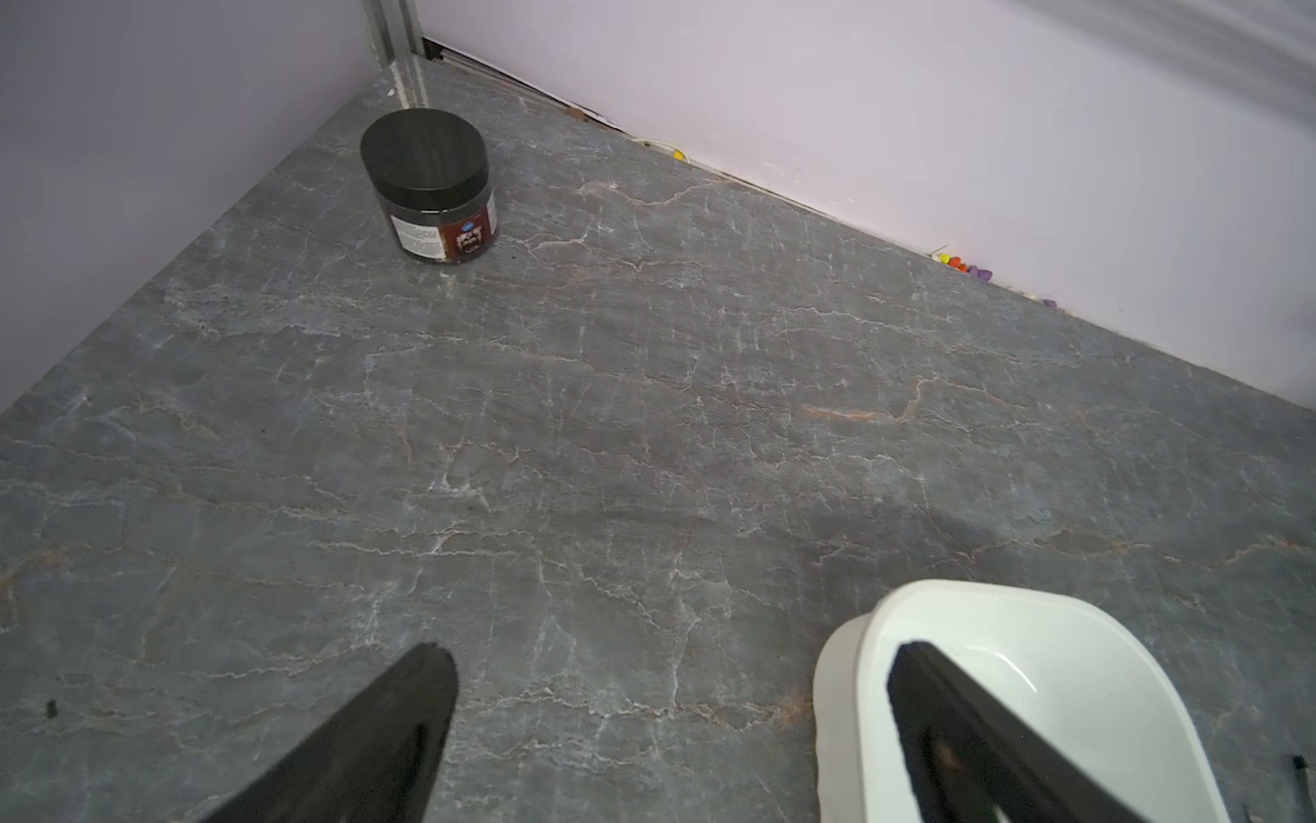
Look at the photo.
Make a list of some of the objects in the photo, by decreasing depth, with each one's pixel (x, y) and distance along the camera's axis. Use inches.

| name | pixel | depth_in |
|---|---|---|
| black jar | [428, 169] | 10.7 |
| white plastic container | [1068, 669] | 9.2 |

